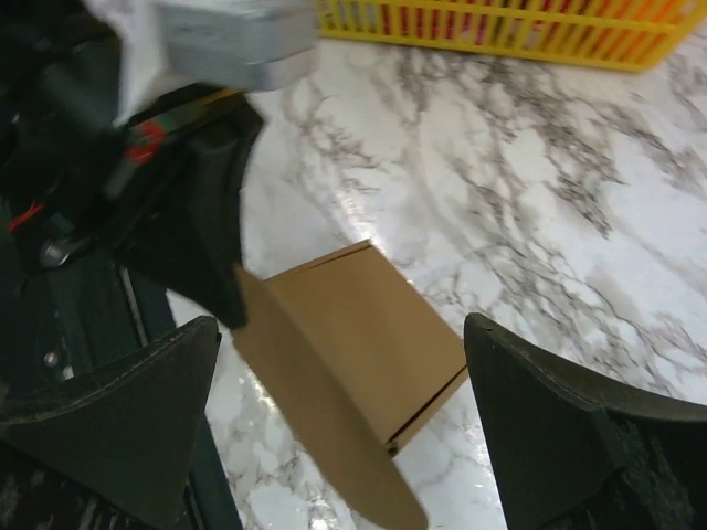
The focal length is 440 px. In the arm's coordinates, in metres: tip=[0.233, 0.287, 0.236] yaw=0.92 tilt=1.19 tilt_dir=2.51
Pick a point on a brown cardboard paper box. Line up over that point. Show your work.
Brown cardboard paper box: at (355, 358)
Going straight down, the gripper lands at: (356, 355)
Offset right in the image ≈ -0.001 m
Offset up in the image ≈ -0.001 m
Image right, in the arm's axes = (cos(yaw), sin(yaw)) = (cos(0.92), sin(0.92)) = (0.606, 0.796)
Image up, in the arm's axes = (-sin(yaw), cos(yaw)) = (-0.796, 0.606)
Move = offset right * image right + offset up * image up = -0.001 * (0.606, 0.796) + (-0.001) * (-0.796, 0.606) = (0.000, -0.001) m
Goal = tip + move = (0.233, 0.287) + (0.000, -0.001) = (0.233, 0.286) m
Distance to move = sqrt(0.000^2 + (-0.001)^2) = 0.001 m
Lined up before the move (within 0.02 m)? 0.001 < 0.02, so yes
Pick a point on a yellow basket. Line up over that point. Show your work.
Yellow basket: at (608, 33)
Going straight down, the gripper lands at: (356, 355)
Offset right in the image ≈ 0.220 m
Offset up in the image ≈ 0.282 m
Image right, in the arm's axes = (cos(yaw), sin(yaw)) = (cos(0.92), sin(0.92)) = (0.606, 0.796)
Image up, in the arm's axes = (-sin(yaw), cos(yaw)) = (-0.796, 0.606)
Move = offset right * image right + offset up * image up = 0.220 * (0.606, 0.796) + 0.282 * (-0.796, 0.606) = (-0.091, 0.346) m
Goal = tip + move = (0.233, 0.287) + (-0.091, 0.346) = (0.142, 0.633) m
Distance to move = sqrt((-0.091)^2 + 0.346^2) = 0.358 m
Lined up before the move (within 0.02 m)? 0.358 >= 0.02, so no
